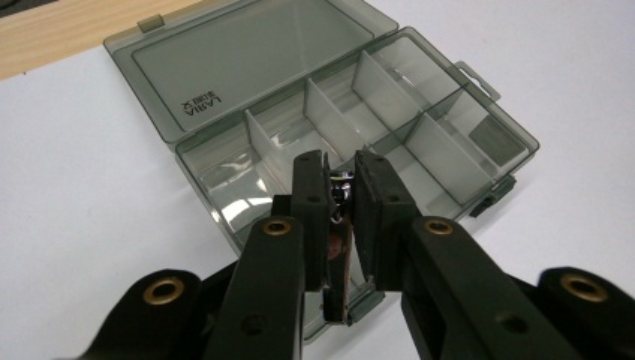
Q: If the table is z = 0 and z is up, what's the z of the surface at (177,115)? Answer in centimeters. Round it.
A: 2 centimeters
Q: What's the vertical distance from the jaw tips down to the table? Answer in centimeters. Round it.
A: 11 centimeters
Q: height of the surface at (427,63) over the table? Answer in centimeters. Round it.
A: 3 centimeters
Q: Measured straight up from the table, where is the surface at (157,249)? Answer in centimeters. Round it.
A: 0 centimeters
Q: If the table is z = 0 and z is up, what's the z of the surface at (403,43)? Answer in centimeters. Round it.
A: 3 centimeters
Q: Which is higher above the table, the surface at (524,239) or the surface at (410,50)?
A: The surface at (410,50)
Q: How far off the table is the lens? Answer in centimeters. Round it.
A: 21 centimeters
